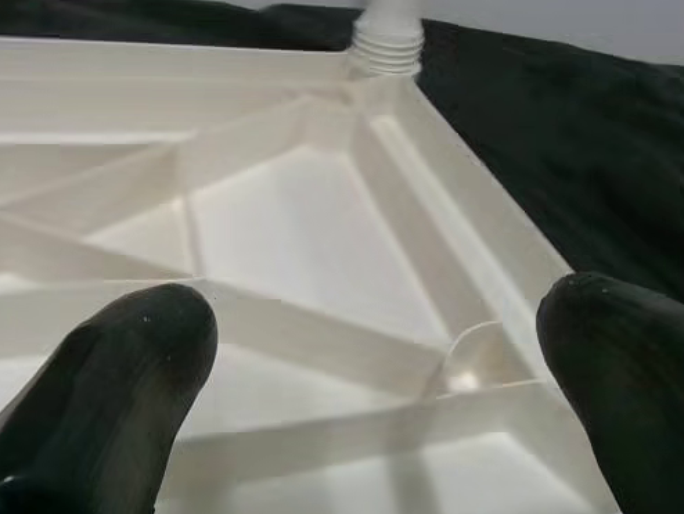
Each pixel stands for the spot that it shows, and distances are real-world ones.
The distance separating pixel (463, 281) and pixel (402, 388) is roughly 6.9 cm.
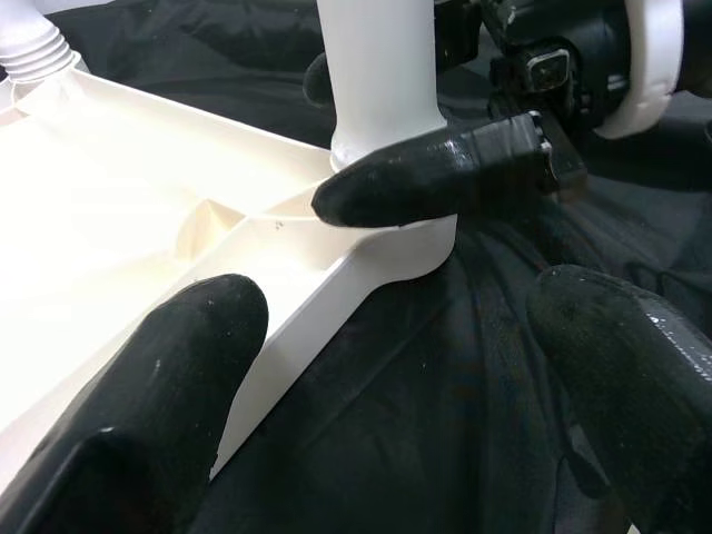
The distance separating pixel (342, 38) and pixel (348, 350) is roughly 10.9 cm.
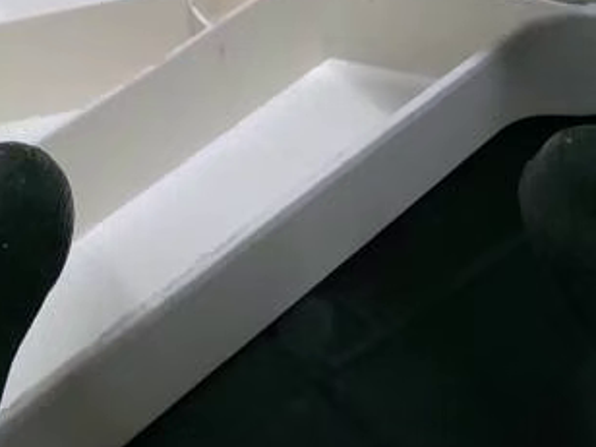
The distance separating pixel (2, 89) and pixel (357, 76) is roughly 8.8 cm.
